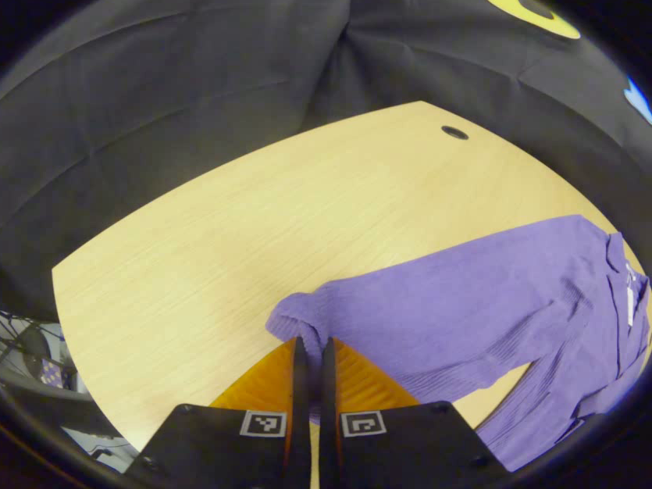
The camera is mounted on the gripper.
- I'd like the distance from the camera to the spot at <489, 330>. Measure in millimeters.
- around 163 mm
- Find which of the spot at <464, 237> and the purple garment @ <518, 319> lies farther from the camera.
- the spot at <464, 237>
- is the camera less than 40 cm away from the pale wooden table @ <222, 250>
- yes
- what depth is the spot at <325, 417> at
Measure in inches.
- around 2.8 in
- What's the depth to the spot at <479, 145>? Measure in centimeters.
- around 36.9 cm
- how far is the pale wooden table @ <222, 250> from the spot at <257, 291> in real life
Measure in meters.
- around 0.060 m
